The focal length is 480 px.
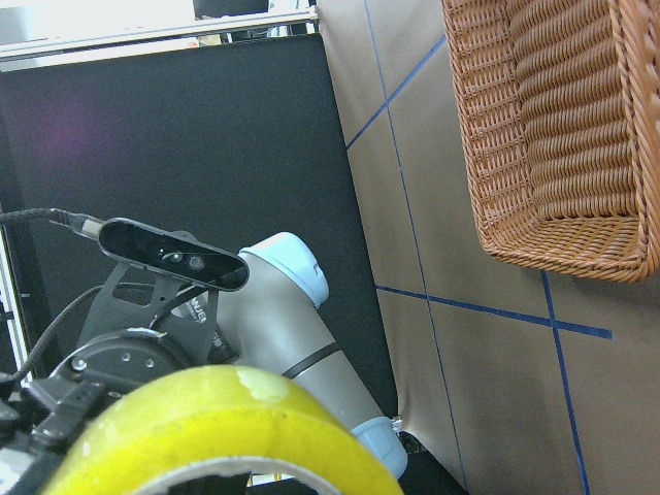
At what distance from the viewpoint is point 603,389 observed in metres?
0.502

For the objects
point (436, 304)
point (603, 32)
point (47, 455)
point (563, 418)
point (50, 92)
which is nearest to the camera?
point (47, 455)

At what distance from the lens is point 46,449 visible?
19.7cm

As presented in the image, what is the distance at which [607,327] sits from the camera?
0.477 m

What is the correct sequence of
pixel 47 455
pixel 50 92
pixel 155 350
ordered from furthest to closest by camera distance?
pixel 50 92
pixel 155 350
pixel 47 455

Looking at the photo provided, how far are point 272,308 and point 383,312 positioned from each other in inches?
37.73

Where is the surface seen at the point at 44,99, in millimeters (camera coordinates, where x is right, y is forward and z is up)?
(-737, 1224, 377)

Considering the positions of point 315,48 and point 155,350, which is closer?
point 155,350

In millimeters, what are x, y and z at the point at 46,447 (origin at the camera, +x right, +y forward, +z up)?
(-118, 198, -84)

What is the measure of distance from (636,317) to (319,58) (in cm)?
113.7

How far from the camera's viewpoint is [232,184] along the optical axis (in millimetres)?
1307

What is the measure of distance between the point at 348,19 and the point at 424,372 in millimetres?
825

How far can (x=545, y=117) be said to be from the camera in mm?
489

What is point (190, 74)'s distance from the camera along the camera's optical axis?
4.227ft

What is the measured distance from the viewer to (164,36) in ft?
4.108

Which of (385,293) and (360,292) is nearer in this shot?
(385,293)

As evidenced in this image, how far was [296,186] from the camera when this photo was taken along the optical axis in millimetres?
1337

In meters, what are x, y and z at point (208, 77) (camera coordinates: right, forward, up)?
(-0.333, 1.297, 0.458)

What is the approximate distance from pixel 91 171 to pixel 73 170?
4.3cm

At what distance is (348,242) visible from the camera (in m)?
1.358

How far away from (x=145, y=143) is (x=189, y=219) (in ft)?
0.749

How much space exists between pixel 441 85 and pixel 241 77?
2.497 feet

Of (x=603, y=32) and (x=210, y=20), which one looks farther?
(x=210, y=20)
